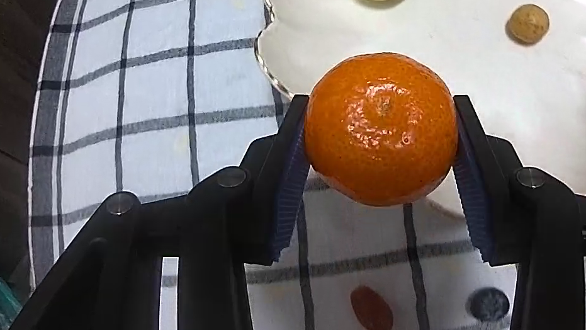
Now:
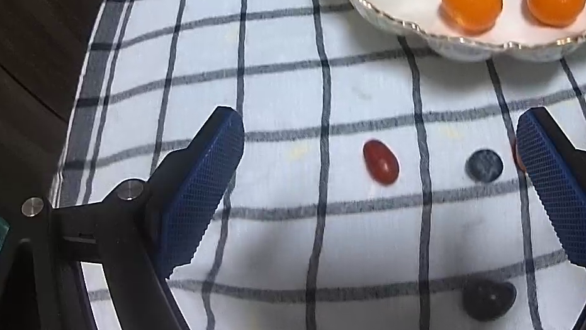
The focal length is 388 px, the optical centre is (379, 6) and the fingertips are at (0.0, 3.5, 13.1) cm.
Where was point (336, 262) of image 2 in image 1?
out of view
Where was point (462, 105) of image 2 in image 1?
[459, 235]
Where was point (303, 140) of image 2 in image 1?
[280, 281]
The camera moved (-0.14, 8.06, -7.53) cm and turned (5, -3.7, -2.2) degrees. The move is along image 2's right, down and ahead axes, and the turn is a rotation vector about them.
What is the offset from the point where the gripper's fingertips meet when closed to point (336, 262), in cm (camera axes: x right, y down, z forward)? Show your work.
In image 1: out of view, so can't triangulate
Estimated depth ≈ 18.3 cm
Right of the camera ≈ -2.4 cm
Down from the camera ≈ 14.4 cm
Offset = (right, down, depth) − fingertips = (-2.4, 14.4, 18.3) − (0.0, 3.5, 13.1) = (-2.4, 10.9, 5.2) cm
Would the fingertips close on that exact spot? no
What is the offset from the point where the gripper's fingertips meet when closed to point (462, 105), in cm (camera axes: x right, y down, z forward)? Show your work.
In image 1: (459, 235)
Lens distortion: too large to triangulate
Estimated depth ≈ 25.0 cm
Right of the camera ≈ 5.6 cm
Down from the camera ≈ 6.7 cm
Offset = (right, down, depth) − fingertips = (5.6, 6.7, 25.0) − (0.0, 3.5, 13.1) = (5.6, 3.2, 11.9) cm
Would the fingertips close on that exact spot? no
